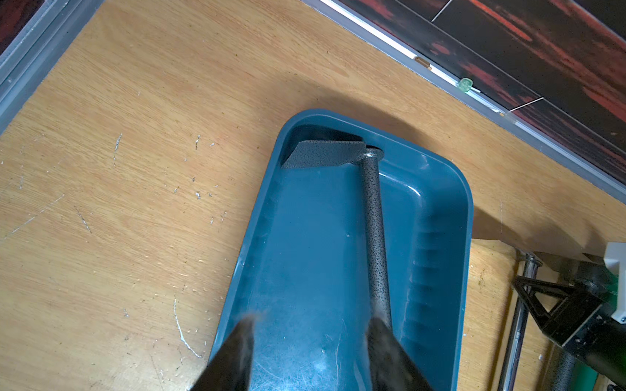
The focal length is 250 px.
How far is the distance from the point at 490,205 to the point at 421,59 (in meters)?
0.252

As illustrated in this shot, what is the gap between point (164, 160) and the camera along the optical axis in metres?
0.288

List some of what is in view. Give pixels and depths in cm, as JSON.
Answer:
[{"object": "speckled grey shaft", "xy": [373, 234], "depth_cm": 30.1}, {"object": "teal storage box", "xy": [307, 253], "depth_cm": 31.6}]

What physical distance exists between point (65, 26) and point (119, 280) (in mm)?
296

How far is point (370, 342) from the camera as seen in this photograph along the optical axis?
0.091 meters

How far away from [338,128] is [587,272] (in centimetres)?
43.7

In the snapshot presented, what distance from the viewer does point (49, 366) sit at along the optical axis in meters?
0.236

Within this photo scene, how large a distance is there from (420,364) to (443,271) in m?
0.106

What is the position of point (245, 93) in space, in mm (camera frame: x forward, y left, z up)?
(326, 91, 129)

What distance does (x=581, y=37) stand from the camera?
1.013 ft

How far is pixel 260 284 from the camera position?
0.966ft

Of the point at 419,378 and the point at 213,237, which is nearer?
the point at 419,378

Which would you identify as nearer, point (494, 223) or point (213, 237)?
point (213, 237)

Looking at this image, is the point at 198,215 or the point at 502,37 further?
the point at 502,37

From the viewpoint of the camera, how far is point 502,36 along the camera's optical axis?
1.130 feet

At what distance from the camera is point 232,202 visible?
0.991 feet

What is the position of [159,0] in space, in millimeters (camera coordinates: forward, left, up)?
(313, 203, 241)

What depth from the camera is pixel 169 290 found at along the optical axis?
10.70 inches
